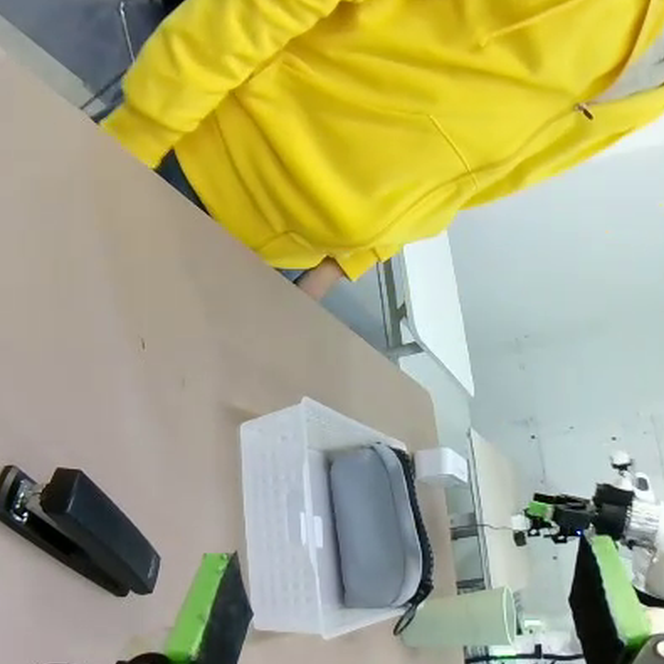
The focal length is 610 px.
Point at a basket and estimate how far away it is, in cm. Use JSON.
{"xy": [274, 516], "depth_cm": 52.4}
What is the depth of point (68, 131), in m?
0.41
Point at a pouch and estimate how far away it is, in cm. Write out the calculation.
Location: (374, 526)
Endpoints: (369, 444), (391, 609)
Apparent size = sqrt((391 - 369)**2 + (609 - 444)**2) = 166 px
Actual size ~ 19.2 cm
Depth = focal length * actual size / apparent size = 610 * 19.2 / 166 = 70.6 cm
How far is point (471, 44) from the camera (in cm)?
50.2
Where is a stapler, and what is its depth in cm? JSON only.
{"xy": [79, 530], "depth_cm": 29.9}
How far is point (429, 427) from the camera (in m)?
1.19
